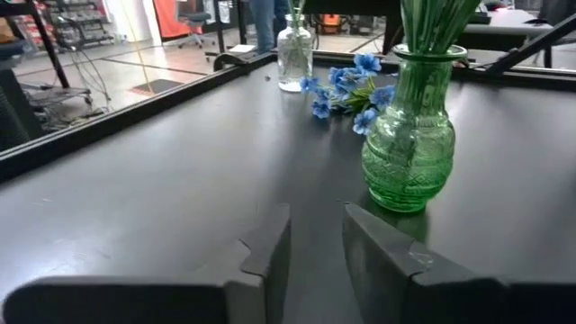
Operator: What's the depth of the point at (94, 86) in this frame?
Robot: 3.180 m.
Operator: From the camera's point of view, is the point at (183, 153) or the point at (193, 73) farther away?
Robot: The point at (193, 73).
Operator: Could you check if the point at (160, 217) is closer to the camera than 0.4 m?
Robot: Yes.
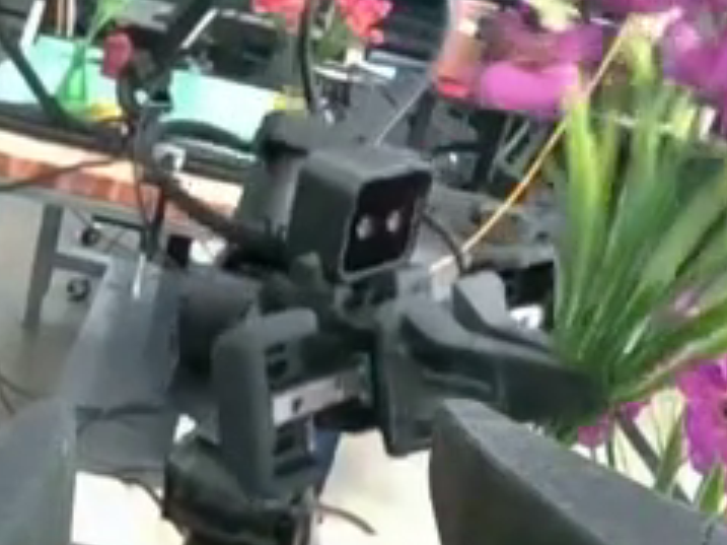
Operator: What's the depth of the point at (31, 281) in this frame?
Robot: 2.828 m.
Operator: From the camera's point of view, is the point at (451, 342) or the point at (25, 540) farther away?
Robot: The point at (451, 342).
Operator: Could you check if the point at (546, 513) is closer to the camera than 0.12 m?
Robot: Yes.
